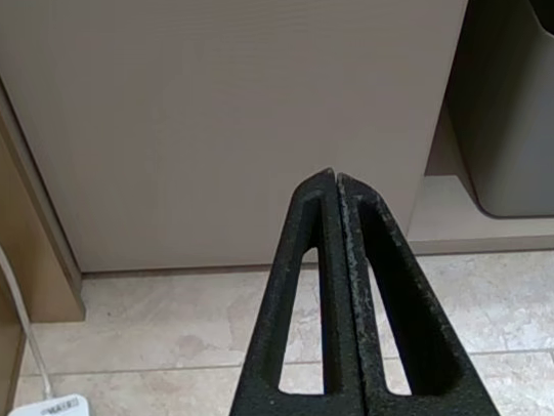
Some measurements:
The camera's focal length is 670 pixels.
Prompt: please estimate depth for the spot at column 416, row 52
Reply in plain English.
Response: About 59.5 centimeters from the camera.

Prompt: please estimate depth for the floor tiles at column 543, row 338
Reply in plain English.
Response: About 80.8 centimeters from the camera.

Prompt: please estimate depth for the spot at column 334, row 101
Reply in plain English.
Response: About 63.4 centimeters from the camera.

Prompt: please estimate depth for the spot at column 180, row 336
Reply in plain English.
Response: About 80.4 centimeters from the camera.

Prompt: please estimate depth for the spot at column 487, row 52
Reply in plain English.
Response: About 78.5 centimeters from the camera.

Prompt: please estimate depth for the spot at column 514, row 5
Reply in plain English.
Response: About 69.3 centimeters from the camera.

